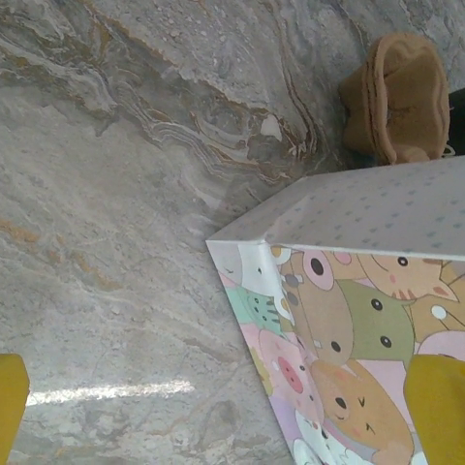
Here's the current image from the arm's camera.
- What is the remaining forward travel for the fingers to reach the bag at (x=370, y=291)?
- About 6.5 cm
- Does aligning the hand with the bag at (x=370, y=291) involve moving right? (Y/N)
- Y
